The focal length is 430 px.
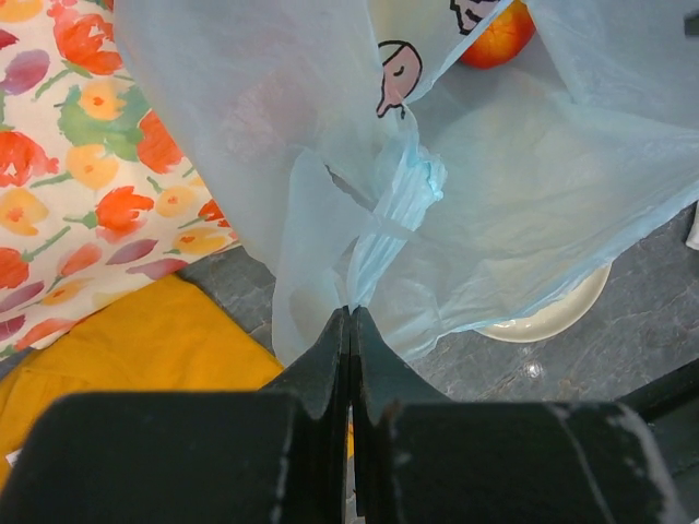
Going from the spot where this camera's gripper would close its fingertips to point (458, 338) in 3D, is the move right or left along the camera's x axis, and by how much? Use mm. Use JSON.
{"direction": "right", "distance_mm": 90}

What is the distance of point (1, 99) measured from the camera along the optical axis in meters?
0.256

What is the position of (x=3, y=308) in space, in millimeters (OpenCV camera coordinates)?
(-207, 26, 249)

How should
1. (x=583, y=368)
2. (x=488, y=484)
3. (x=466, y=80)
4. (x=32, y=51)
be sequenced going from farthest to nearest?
(x=583, y=368)
(x=466, y=80)
(x=32, y=51)
(x=488, y=484)

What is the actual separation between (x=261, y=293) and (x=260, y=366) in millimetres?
55

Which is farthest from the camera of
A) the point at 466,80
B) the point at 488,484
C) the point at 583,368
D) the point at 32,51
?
the point at 583,368

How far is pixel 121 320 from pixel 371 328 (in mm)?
230

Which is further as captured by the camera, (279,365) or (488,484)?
(279,365)

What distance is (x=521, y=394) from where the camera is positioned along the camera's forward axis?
1.266 ft

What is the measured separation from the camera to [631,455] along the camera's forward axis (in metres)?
0.030

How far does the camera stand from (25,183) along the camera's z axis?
26.4 centimetres

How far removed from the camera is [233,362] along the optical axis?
307 mm

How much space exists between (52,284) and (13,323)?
0.032m

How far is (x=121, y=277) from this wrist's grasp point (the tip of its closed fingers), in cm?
17.5

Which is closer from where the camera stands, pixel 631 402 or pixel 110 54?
pixel 110 54

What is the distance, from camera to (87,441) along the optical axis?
0.102ft

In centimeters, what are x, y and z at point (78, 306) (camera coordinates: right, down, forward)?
(-16.0, 2.5, 24.4)

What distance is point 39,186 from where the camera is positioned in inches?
10.50

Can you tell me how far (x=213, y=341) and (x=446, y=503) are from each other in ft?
0.978

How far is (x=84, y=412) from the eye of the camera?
32mm

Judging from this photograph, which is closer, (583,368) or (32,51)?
(32,51)

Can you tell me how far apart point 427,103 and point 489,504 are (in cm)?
35.4

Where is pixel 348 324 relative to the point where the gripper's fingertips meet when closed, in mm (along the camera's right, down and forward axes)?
(0, -1, -25)

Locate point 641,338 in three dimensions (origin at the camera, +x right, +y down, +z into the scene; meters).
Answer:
(0.287, 0.076, 0.425)

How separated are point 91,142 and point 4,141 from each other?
46 mm

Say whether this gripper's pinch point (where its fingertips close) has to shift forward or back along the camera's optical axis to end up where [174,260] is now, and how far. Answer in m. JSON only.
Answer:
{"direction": "forward", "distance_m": 0.120}

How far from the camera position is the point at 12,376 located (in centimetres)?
26.8
